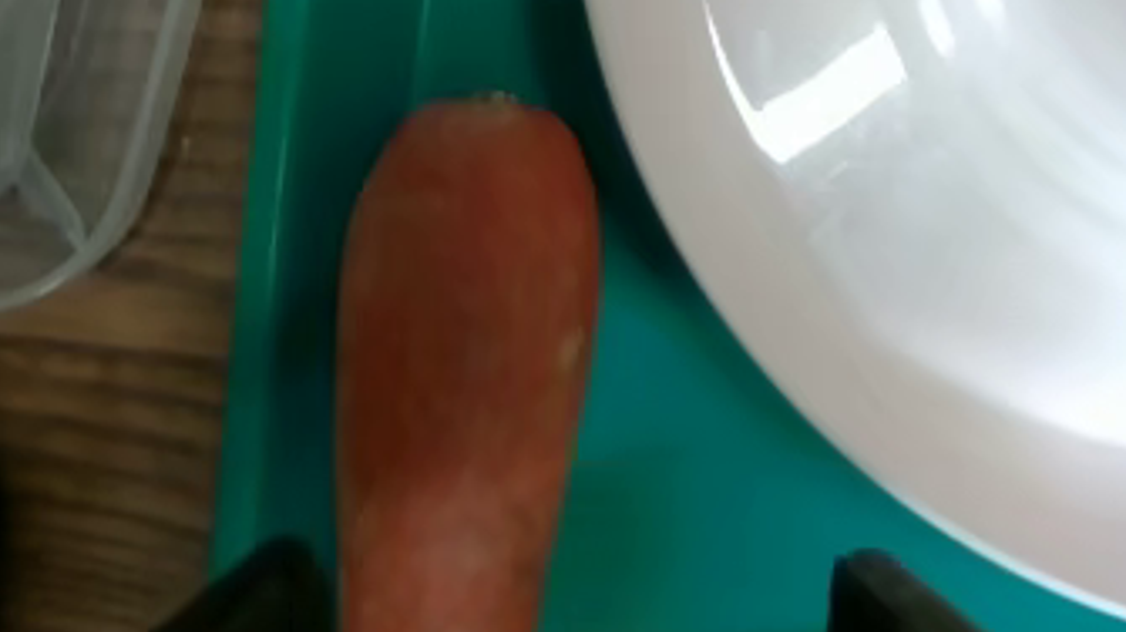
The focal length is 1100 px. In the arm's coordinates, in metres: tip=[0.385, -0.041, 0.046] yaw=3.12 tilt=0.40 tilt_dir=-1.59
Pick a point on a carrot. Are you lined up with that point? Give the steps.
Carrot: pixel (468, 277)
Going straight down, the gripper lands at: (574, 486)
Offset right in the image ≈ -0.012 m
Offset up in the image ≈ 0.025 m
Image right, in the arm's axes = (cos(yaw), sin(yaw)) = (cos(3.12), sin(3.12)) = (-1.000, 0.022)
Image up, in the arm's axes = (-sin(yaw), cos(yaw)) = (-0.022, -1.000)
Move = offset right × image right + offset up × image up = -0.012 × (-1.000, 0.022) + 0.025 × (-0.022, -1.000) = (0.011, -0.025) m
Goal = tip + move = (0.385, -0.041) + (0.011, -0.025) = (0.396, -0.066) m
Distance to move = √(0.011² + (-0.025)²) = 0.027 m
Lined up (within 0.02 m)? 0.027 ≥ 0.02, so no
